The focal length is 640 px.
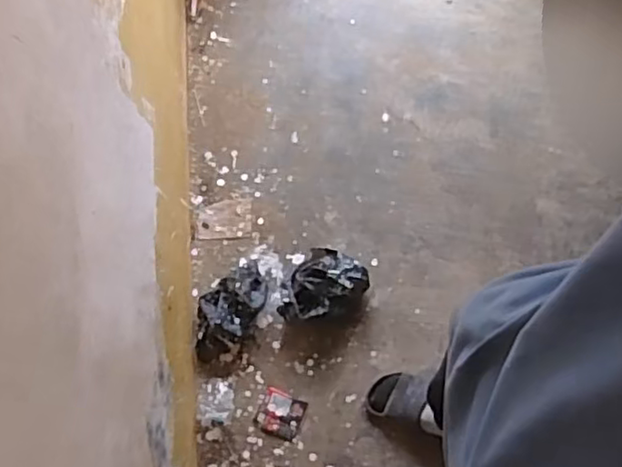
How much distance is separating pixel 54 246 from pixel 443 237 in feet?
3.116

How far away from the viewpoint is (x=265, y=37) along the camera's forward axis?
1.572 meters

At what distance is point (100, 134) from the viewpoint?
2.901ft

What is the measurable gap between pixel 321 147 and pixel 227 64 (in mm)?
320

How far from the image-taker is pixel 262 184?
1480 mm

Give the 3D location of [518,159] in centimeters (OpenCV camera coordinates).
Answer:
(48.8, -17.4, 150.4)

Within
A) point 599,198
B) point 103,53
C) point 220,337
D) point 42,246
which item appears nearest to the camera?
point 42,246

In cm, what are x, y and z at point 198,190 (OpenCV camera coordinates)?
(-26.4, -10.1, 148.4)

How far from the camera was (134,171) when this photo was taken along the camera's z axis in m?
1.036

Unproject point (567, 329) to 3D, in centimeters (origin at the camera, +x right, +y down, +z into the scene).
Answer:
(14.8, 5.5, 36.9)

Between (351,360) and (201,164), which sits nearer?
(351,360)

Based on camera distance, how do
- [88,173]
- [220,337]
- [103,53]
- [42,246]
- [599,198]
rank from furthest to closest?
[599,198] > [220,337] > [103,53] > [88,173] > [42,246]

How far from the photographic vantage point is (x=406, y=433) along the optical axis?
132.0cm

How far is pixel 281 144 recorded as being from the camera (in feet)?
4.960

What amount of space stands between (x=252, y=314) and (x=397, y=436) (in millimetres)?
391

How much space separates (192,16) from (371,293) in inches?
32.40

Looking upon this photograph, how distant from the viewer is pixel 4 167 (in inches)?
22.77

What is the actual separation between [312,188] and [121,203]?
61.9cm

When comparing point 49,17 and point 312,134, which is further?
point 312,134

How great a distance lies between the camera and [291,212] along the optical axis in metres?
1.461

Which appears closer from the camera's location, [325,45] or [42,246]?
[42,246]

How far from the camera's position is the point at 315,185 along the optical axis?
148.3cm

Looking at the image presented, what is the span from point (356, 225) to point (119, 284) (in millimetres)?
680
